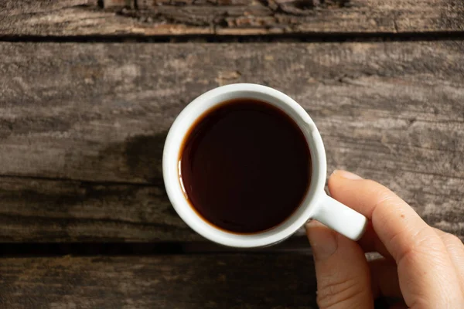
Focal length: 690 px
Work out how far the white ceramic cup at (311,199) is from the camera's viewpoint. [inches] Number only. 11.2
Give your best guess for how wide the white ceramic cup at (311,199) is. [inches] Number only. 2.6
gripper aperture needed for the black coffee at (245,165) (inches)? Number only. 2.3
To pick up the coffee cup handle at (340,218), how wide is it across (inches)? Number only. 0.4
